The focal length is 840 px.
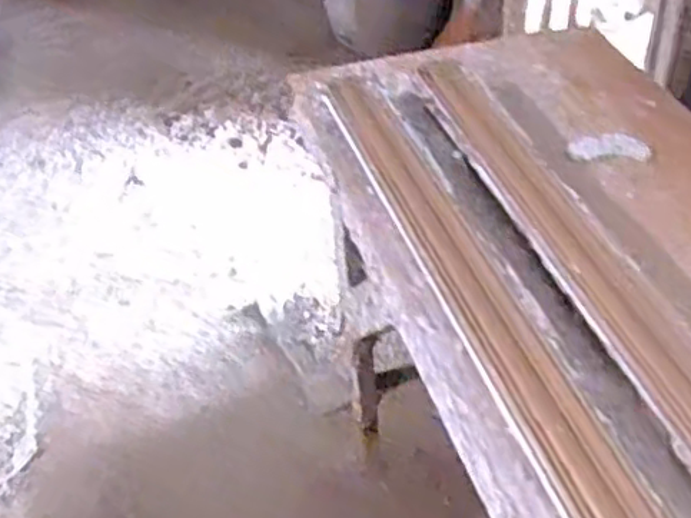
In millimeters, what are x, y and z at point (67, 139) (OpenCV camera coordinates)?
(-913, -394, 2799)

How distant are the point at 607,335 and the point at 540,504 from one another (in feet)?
0.750

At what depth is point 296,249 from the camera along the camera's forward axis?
92.54 inches

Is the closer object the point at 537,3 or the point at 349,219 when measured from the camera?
the point at 349,219

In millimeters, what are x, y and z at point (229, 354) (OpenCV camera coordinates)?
(-286, 235, 2082)

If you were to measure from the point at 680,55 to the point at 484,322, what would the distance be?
909mm

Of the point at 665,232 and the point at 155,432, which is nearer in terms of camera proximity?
the point at 665,232

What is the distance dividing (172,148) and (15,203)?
0.507 m

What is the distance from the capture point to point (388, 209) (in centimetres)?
113.8

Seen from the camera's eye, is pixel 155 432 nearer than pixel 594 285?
No

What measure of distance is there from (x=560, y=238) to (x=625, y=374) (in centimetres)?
21.4

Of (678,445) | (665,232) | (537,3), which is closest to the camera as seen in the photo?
(678,445)

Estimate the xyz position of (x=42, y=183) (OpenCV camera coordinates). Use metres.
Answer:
(-0.939, -0.233, 2.640)

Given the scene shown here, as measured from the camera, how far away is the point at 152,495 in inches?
64.15

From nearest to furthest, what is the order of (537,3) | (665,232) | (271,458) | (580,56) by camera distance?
(665,232), (580,56), (271,458), (537,3)

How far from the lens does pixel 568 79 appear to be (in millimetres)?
1368

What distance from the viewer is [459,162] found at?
4.024ft

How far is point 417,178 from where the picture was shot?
1.190 metres

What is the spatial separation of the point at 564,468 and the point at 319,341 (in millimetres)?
1305

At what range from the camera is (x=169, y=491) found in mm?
1646

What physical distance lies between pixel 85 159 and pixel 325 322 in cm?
110.2

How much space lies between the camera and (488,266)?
3.330ft

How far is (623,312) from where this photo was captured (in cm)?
96.1
